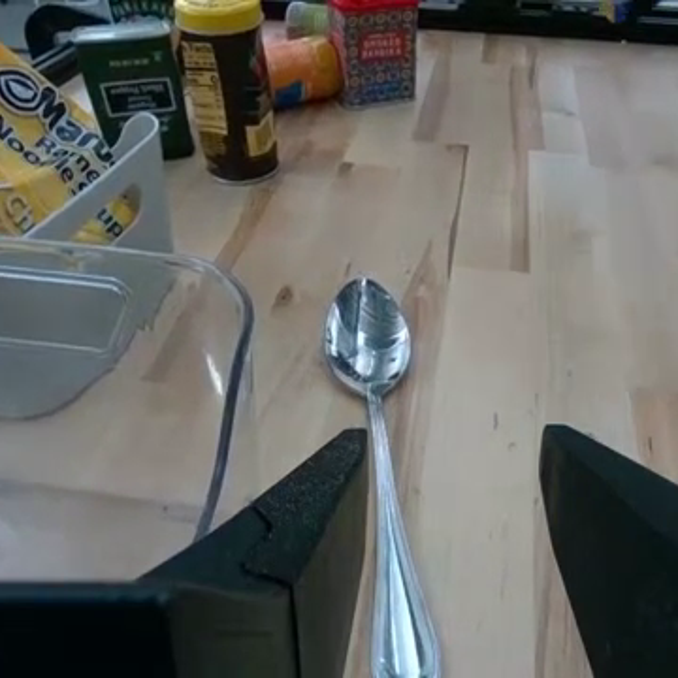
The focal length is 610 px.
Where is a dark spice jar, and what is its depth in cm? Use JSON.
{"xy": [221, 53], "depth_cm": 35.2}
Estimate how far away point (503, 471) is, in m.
0.240
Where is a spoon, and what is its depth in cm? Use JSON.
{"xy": [368, 339], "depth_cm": 27.1}
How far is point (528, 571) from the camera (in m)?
0.210
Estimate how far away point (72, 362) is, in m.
0.248
